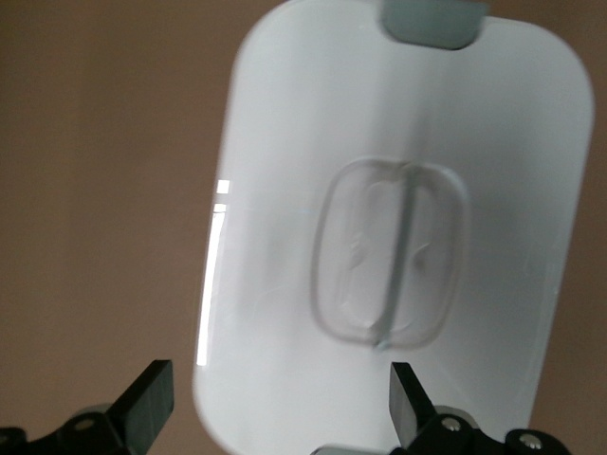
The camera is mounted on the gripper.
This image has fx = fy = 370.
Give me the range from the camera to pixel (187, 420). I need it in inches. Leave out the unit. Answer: 10.1
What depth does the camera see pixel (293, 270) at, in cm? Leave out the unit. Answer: 24.7
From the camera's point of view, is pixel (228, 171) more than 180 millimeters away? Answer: yes
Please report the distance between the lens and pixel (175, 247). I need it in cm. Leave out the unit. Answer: 24.9
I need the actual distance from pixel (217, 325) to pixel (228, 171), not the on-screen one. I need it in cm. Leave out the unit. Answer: 10.5
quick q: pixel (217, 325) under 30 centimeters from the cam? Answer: yes
